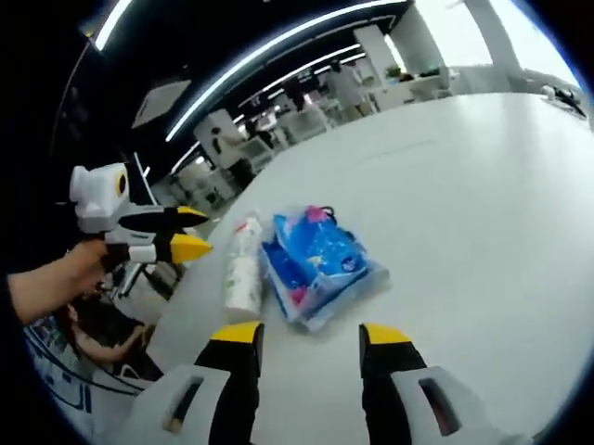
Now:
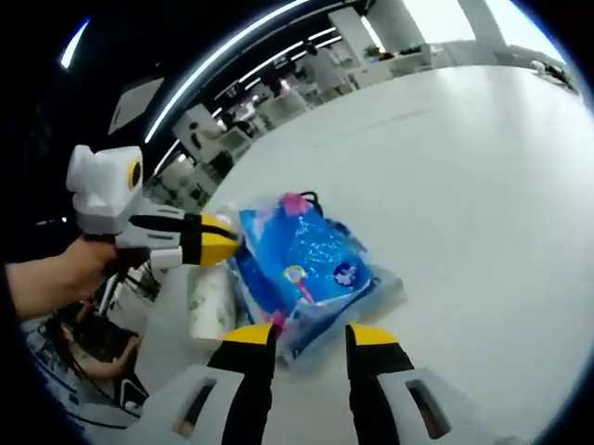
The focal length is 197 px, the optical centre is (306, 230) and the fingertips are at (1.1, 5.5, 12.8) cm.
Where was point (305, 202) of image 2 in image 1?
[324, 214]
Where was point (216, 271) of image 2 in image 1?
[249, 259]
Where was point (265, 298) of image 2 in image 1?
[290, 279]
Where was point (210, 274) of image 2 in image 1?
[245, 262]
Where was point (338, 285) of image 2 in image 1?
[343, 270]
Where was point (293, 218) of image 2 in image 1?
[314, 224]
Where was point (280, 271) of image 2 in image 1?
[304, 259]
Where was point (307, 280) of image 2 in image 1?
[323, 266]
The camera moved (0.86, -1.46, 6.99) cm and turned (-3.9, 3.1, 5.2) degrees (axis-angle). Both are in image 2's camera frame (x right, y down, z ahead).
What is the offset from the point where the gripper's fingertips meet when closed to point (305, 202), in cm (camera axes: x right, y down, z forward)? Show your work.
In image 1: (324, 214)
Lens distortion: small
Without the rotation = (324, 214) rotated by (3.9, -3.1, -5.2) degrees = (311, 199)
Shift in x = 311 - 305 = 6 px, too small to triangulate
Estimated depth: about 19.9 cm
Right of the camera = (x - centre x) * depth / focal length = (305 - 306) * 19.9 / 197 = -0.1 cm
Down from the camera = (y - centre y) * depth / focal length = (202 - 230) * 19.9 / 197 = -2.8 cm
Offset = (right, down, depth) - fingertips = (-0.1, -2.8, 19.9) - (1.1, 5.5, 12.8) = (-1.2, -8.3, 7.1) cm
Between the fingers? no
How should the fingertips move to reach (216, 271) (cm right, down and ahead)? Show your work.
In image 1: (249, 259)
Lens distortion: too large to triangulate
Estimated depth: about 20.0 cm
Right of the camera: about -10.1 cm
Down from the camera: about 4.5 cm
Offset = (right, down, depth) - fingertips = (-10.1, 4.5, 20.0) - (1.1, 5.5, 12.8) = (-11.2, -1.0, 7.2) cm
Between the fingers? no
